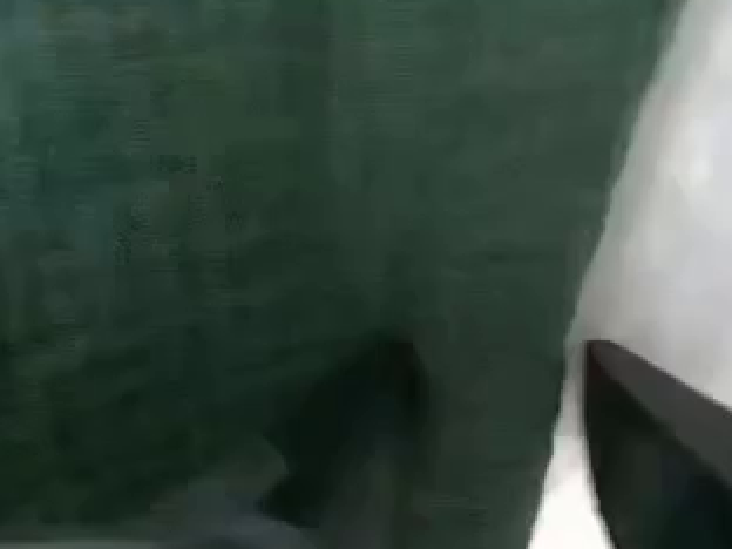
point <92, 76> / point <238, 205> distance (millimeters):
29
depth at point <669, 315> (millimeters):
107
point <409, 301> depth value (millimeters):
116
depth to point <99, 17> (millimeters):
113
spatial distance point <604, 395> to point <409, 301> (millimeters):
34
point <238, 205> camera depth (millimeters):
117
